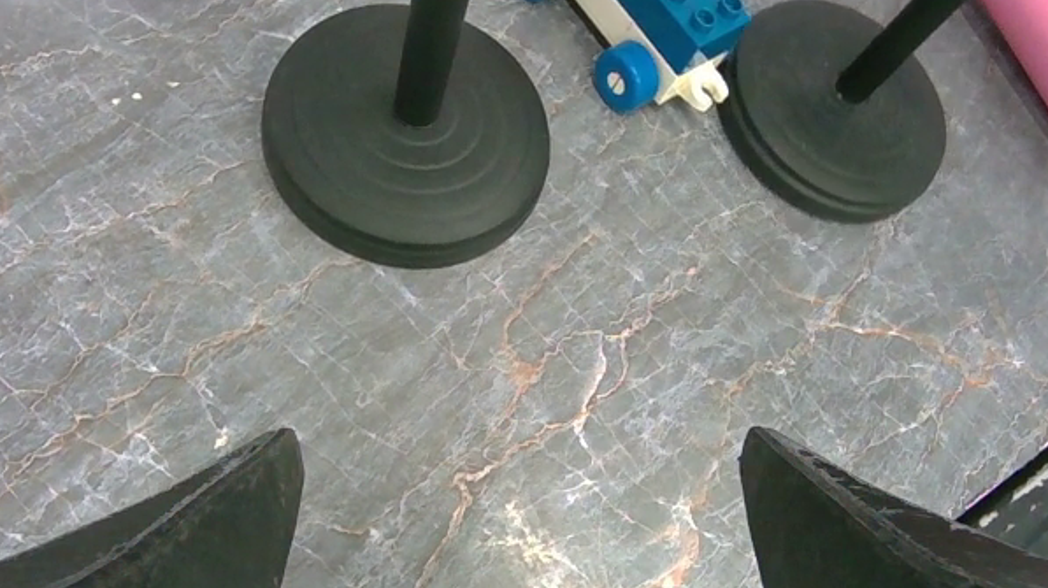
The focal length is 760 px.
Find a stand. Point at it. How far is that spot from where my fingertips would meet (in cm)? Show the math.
Where the fingertips would meet: pixel (521, 450), depth ≈ 14.9 cm
Stand: pixel (402, 114), depth ≈ 27.3 cm
Forward = object depth - fingertip depth = 27.3 - 14.9 = 12.4 cm
Right of the fingertips ≈ -4.4 cm
Down from the fingertips ≈ -10.5 cm
Distance = sqrt(forward^2 + right^2 + down^2) = sqrt(12.4^2 + (-4.4)^2 + (-10.5)^2) = 16.8 cm
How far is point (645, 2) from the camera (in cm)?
29.9
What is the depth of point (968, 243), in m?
0.360
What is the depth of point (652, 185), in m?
0.321
